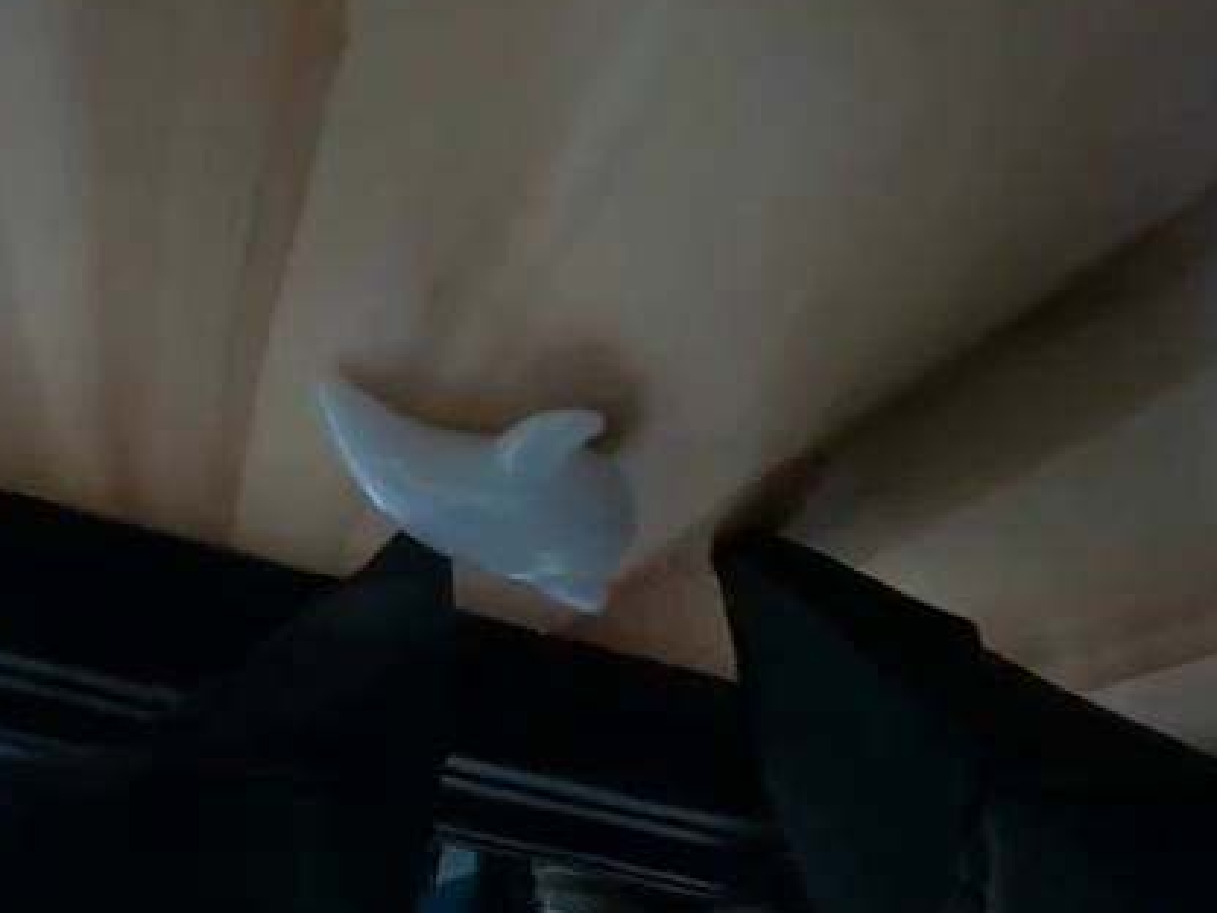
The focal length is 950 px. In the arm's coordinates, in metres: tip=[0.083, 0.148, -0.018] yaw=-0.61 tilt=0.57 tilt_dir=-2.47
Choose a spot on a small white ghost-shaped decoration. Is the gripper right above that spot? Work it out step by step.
Small white ghost-shaped decoration: pixel (510, 501)
Going straight down, the gripper lands at: (620, 569)
Gap right in the image ≈ -0.011 m
Gap up in the image ≈ 0.019 m
Image right, in the arm's axes = (cos(yaw), sin(yaw)) = (cos(-0.61), sin(-0.61)) = (0.820, -0.573)
Image up, in the arm's axes = (-sin(yaw), cos(yaw)) = (0.573, 0.820)
Move = gap right × image right + gap up × image up = -0.011 × (0.820, -0.573) + 0.019 × (0.573, 0.820) = (0.002, 0.022) m
New position = tip + move = (0.083, 0.148) + (0.002, 0.022) = (0.085, 0.170) m
Distance to move = √(0.002² + 0.022²) = 0.022 m
Lined up (within 0.02 m)? 0.022 ≥ 0.02, so no
